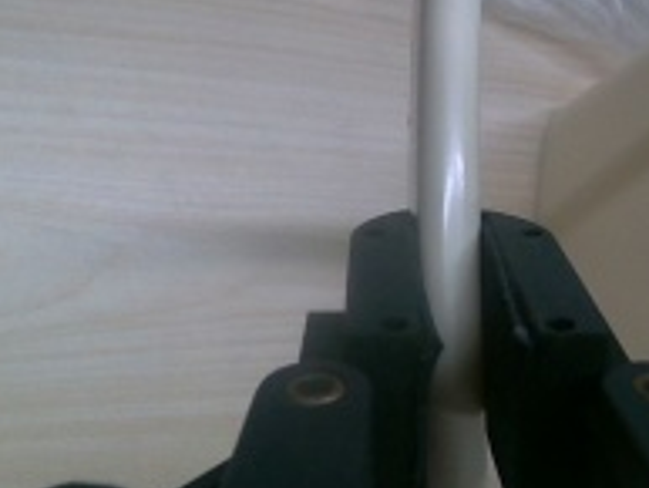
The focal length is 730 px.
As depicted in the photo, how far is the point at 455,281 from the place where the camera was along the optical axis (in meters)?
0.092

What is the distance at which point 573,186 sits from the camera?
267 mm

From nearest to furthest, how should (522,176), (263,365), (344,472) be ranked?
1. (344,472)
2. (263,365)
3. (522,176)

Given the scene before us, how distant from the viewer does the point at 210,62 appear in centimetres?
26.9

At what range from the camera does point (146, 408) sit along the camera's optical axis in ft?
0.813

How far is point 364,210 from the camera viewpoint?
0.275m

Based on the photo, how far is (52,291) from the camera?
0.247m

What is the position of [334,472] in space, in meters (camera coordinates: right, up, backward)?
(0.001, -0.019, -0.061)

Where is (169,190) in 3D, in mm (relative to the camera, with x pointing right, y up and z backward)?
(-54, 19, -260)

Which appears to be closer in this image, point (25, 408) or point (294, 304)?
point (25, 408)

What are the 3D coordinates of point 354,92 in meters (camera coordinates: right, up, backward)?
(0.012, 0.058, -0.281)

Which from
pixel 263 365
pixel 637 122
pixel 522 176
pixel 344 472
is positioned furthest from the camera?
pixel 522 176

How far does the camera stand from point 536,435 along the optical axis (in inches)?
3.00

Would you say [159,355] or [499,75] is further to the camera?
[499,75]

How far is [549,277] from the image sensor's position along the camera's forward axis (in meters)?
0.084

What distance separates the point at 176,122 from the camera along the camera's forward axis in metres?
0.264

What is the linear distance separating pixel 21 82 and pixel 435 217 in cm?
20.5

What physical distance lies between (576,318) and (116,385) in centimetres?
19.9

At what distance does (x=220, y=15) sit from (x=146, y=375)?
132 mm

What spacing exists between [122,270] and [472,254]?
0.182 meters

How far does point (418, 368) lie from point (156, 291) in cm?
18.7

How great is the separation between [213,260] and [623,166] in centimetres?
14.5

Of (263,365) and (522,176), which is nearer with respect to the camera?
(263,365)
